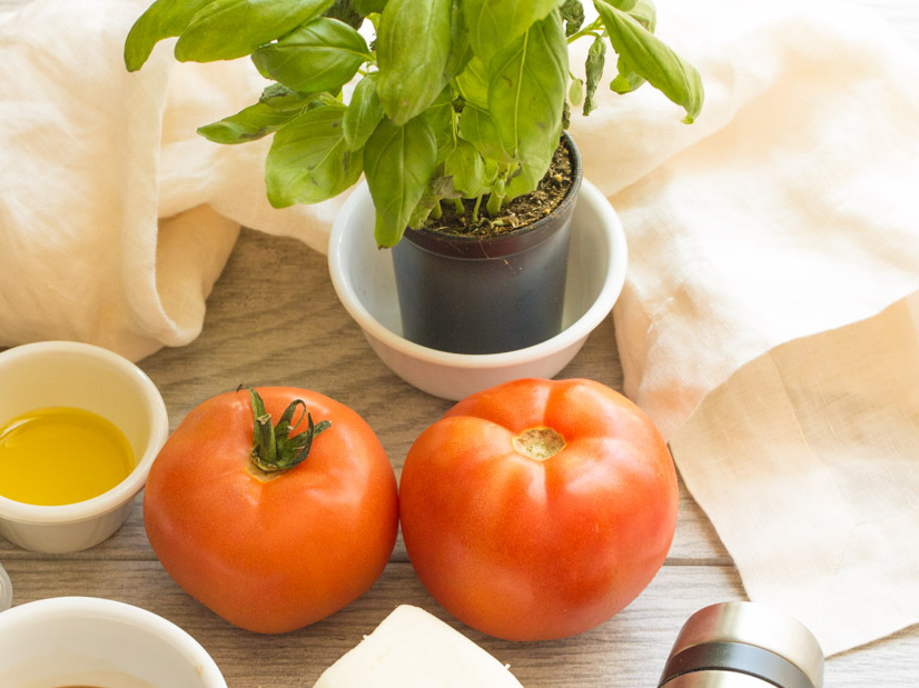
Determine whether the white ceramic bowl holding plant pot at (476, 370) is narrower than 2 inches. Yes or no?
No

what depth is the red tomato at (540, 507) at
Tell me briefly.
22.9 inches.

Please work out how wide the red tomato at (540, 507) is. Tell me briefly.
3.3 inches wide.

